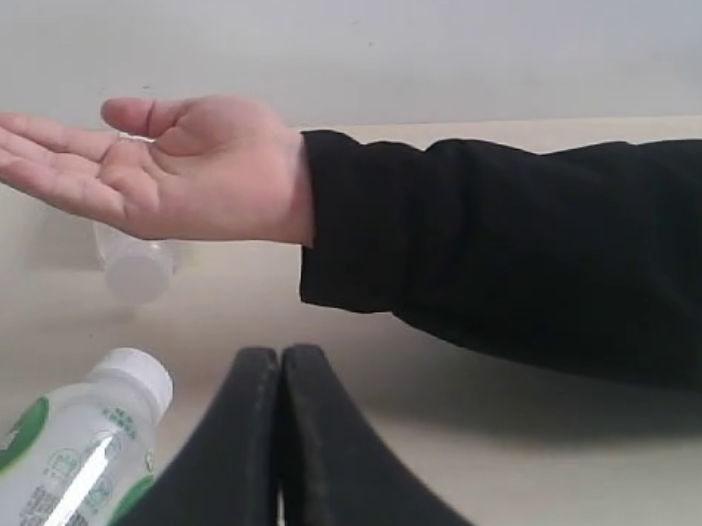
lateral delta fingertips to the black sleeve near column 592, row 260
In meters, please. 0.14 meters right to line up with the black sleeve near column 592, row 260.
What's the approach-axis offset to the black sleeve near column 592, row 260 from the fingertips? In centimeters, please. 18 centimeters more.
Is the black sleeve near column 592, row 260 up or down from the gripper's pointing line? For pointing at the black sleeve near column 592, row 260, the required vertical shift in the gripper's frame is down.
